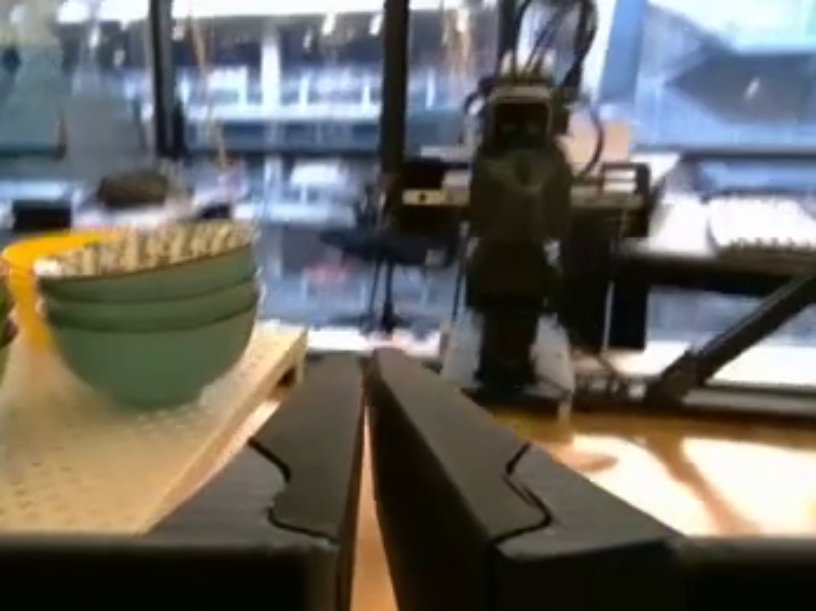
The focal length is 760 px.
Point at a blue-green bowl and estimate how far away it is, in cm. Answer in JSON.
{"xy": [151, 367], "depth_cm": 36.2}
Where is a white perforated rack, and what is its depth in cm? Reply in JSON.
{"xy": [71, 466], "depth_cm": 33.6}
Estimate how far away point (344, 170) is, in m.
3.499
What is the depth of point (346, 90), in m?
3.448
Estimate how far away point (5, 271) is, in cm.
35.7
